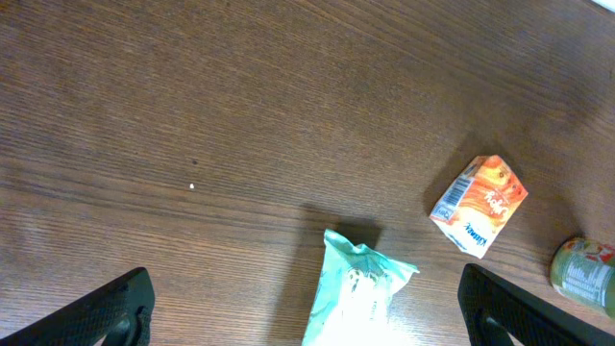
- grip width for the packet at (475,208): 0.056 m
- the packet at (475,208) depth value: 0.256 m
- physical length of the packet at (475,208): 0.080 m
